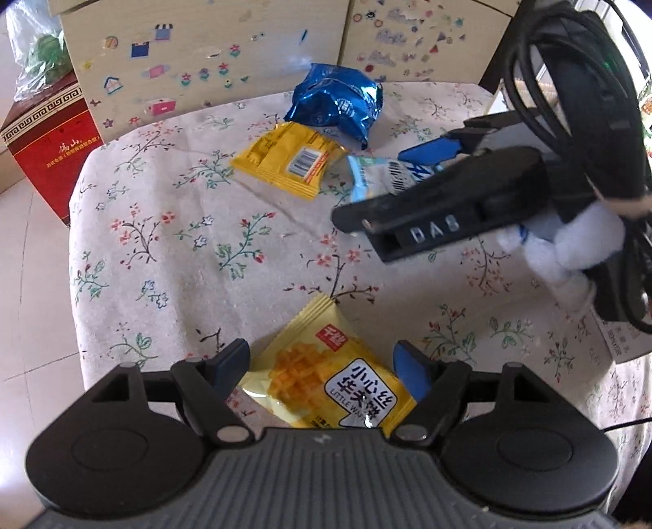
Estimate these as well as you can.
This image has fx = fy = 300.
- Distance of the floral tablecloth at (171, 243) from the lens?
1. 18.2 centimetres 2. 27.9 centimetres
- 1.
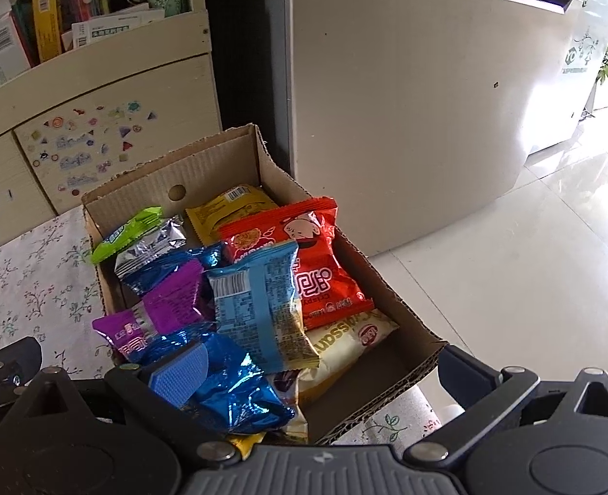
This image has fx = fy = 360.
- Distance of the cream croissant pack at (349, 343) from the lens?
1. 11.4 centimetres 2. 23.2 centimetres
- 2.
